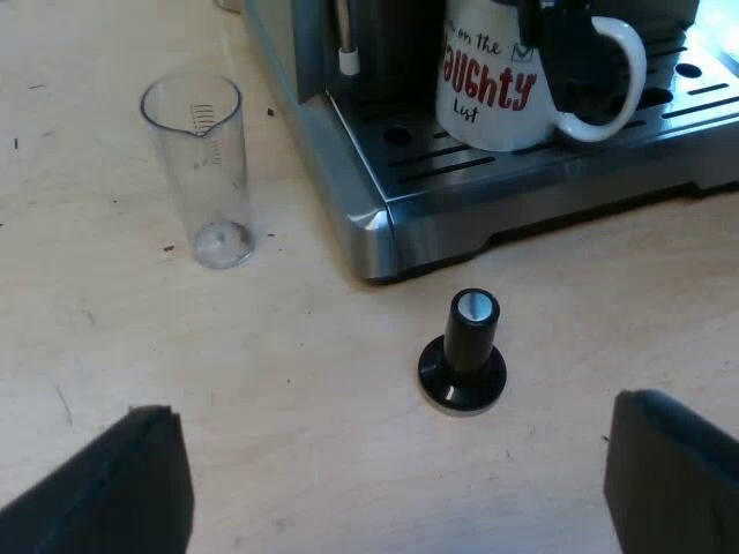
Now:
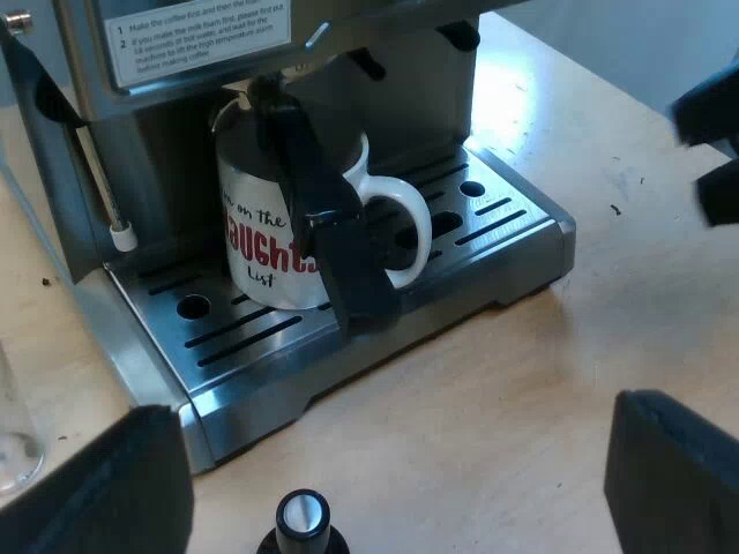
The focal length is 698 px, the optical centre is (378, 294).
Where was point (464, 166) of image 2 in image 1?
[683, 49]
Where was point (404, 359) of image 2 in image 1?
[586, 227]
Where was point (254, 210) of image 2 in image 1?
[474, 34]
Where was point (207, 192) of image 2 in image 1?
[427, 31]
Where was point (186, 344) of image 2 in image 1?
[388, 164]
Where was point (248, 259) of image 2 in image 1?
[457, 90]
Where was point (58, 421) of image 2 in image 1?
[268, 222]
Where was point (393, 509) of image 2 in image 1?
[552, 348]
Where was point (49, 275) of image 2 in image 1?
[273, 106]
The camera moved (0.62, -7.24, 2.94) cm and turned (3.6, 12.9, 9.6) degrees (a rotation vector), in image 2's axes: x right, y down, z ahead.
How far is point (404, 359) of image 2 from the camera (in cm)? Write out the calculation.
In image 1: (586, 227)
Lens distortion: small
With the camera's turn undone = (586, 227) rotated by (-3.6, -12.9, -9.6) degrees = (413, 253)
Parallax in y = 253 - 359 = -106 px
Pixels from centre = 253 - 294 = -41 px
Depth = (focal length · move down - pixels from centre · move ahead) / parallax = (698 · (-7.24) - (-41) · 2.94) / (-106) = (-5053.52 - (-120.54)) / (-106) = -4932.98 / (-106) = 46.5 cm
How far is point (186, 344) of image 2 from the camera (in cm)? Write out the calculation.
In image 1: (388, 164)
Lens distortion: small
With the camera's turn undone = (388, 164) rotated by (-3.6, -12.9, -9.6) degrees = (211, 220)
Parallax in y = 220 - 344 = -124 px
Pixels from centre = 220 - 294 = -74 px
Depth = (focal length · move down - pixels from centre · move ahead) / parallax = (698 · (-7.24) - (-74) · 2.94) / (-124) = (-5053.52 - (-217.56)) / (-124) = -4835.96 / (-124) = 39.0 cm
